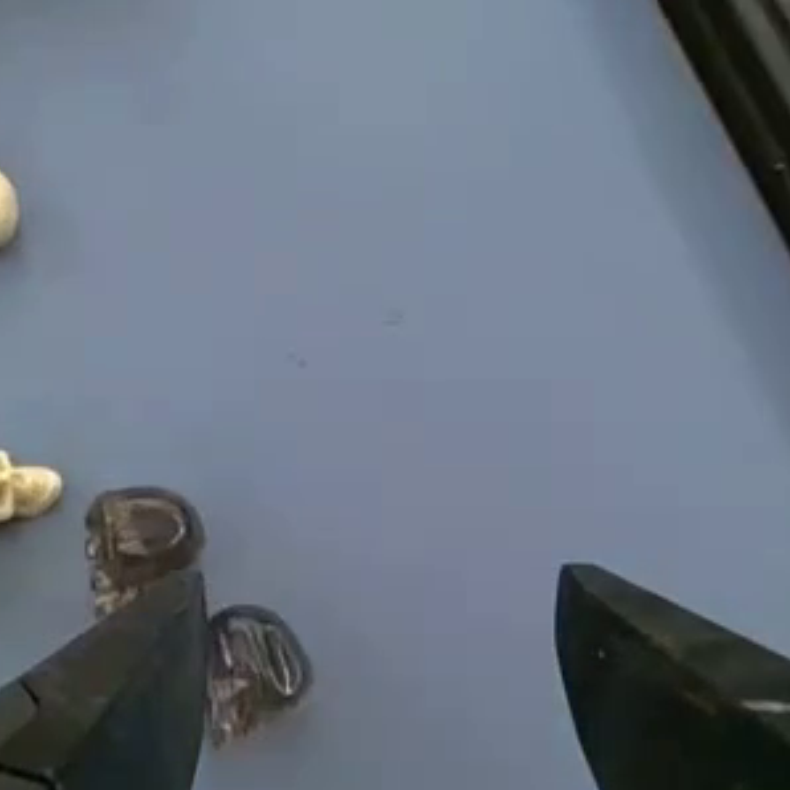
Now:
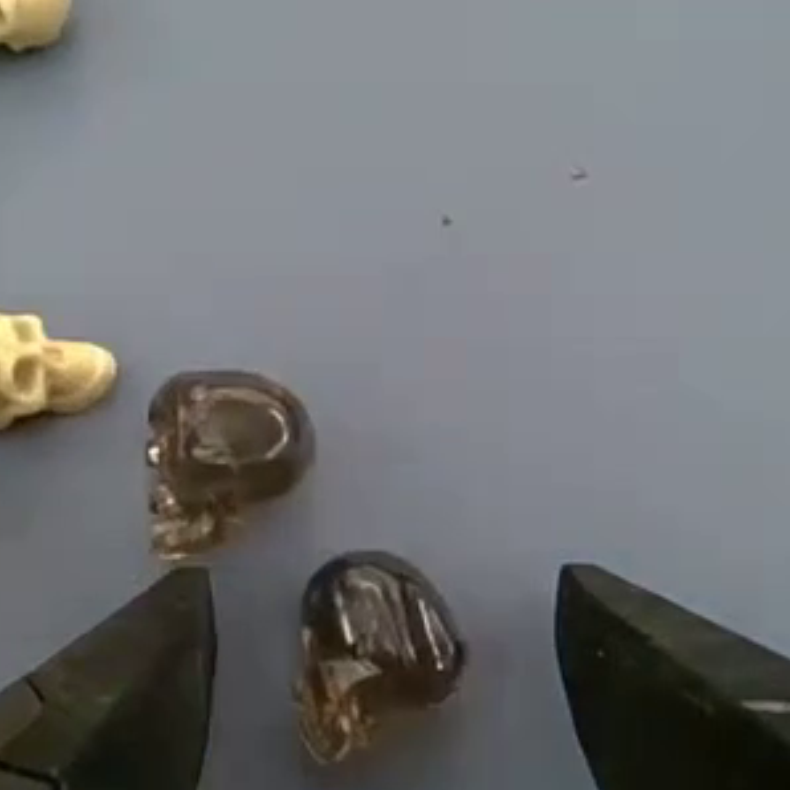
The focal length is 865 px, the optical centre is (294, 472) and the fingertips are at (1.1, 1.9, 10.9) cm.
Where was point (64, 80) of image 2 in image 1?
[16, 271]
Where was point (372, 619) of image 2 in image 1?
[244, 650]
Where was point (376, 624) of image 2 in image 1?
[247, 654]
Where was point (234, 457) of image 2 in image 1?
[146, 548]
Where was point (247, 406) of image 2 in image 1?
[154, 511]
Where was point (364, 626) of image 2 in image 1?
[239, 656]
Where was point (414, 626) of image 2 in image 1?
[273, 655]
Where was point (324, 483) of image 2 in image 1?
[210, 560]
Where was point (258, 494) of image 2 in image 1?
[164, 572]
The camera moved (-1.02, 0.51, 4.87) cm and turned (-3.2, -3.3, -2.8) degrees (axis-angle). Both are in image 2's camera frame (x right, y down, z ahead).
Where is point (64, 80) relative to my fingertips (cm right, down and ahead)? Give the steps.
In image 1: (16, 271)
Lens distortion: small
Corrected for the turn = (16, 271) rotated by (3.2, 3.3, 2.8) degrees = (78, 211)
Parallax in y = 211 - 80 = 131 px
Pixels from centre = 211 - 472 = -261 px
Depth = (focal length * move down - pixels from centre * move ahead) / parallax = (865 * 0.51 - (-261) * 4.87) / 131 = (441.15 - (-1271.07)) / 131 = 1712.22 / 131 = 13.1 cm
Right of the camera = (x - centre x) * depth / focal length = (64 - 294) * 13.1 / 865 = -3.5 cm
Down from the camera = (y - centre y) * depth / focal length = (80 - 472) * 13.1 / 865 = -5.9 cm
Offset = (right, down, depth) - fingertips = (-3.5, -5.9, 13.1) - (1.1, 1.9, 10.9) = (-4.6, -7.8, 2.2) cm
Is that point where the fingertips would close? no
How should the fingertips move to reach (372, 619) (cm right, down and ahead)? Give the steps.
In image 1: (244, 650)
Lens distortion: small
Corrected for the turn = (244, 650) rotated by (3.2, 3.3, 2.8) degrees = (287, 598)
Parallax in x = 287 - 372 = -85 px
Pixels from centre = 287 - 294 = -7 px
Depth = (focal length * move right - pixels from centre * move ahead) / parallax = (865 * (-1.02) - (-7) * 4.87) / (-85) = (-882.3 - (-34.09)) / (-85) = -848.21 / (-85) = 10.0 cm
Right of the camera = (x - centre x) * depth / focal length = (372 - 294) * 10.0 / 865 = 0.9 cm
Down from the camera = (y - centre y) * depth / focal length = (619 - 472) * 10.0 / 865 = 1.7 cm
Offset = (right, down, depth) - fingertips = (0.9, 1.7, 10.0) - (1.1, 1.9, 10.9) = (-0.2, -0.2, -0.9) cm
Is that point where the fingertips would close? yes
